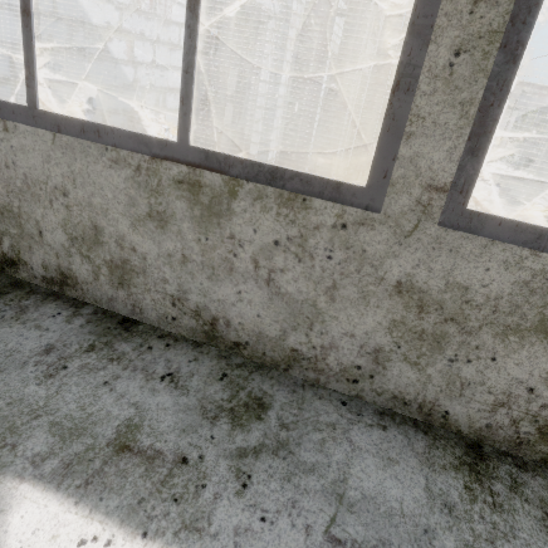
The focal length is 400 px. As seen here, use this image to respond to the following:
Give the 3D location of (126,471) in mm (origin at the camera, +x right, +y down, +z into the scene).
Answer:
(-448, 598, 1265)

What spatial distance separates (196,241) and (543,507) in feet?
5.15

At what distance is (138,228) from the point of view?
1740 millimetres

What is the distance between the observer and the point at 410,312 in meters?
1.50

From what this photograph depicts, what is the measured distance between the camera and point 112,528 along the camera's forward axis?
3.67 ft

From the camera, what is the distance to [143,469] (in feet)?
4.21

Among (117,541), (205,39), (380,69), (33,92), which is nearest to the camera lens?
(117,541)

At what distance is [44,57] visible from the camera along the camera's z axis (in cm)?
331

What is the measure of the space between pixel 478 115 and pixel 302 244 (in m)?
0.72

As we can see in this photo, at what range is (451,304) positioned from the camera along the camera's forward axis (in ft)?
4.73

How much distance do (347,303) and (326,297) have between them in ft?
0.28

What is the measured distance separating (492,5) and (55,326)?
199 cm

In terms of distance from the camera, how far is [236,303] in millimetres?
1730

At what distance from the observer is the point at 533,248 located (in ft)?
4.22

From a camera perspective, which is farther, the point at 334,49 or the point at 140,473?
the point at 334,49

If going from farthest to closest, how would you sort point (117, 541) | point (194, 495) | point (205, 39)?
point (205, 39)
point (194, 495)
point (117, 541)

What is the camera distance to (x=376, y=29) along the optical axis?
2219 centimetres

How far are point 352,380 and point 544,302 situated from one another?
76 cm

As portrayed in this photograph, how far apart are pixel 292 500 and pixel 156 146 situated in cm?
133

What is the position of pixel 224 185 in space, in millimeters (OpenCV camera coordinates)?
(-191, -346, 1538)

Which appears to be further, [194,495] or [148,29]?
[148,29]

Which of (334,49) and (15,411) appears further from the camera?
(334,49)

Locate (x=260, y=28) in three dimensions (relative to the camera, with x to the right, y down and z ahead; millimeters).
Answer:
(-259, -4882, 7713)
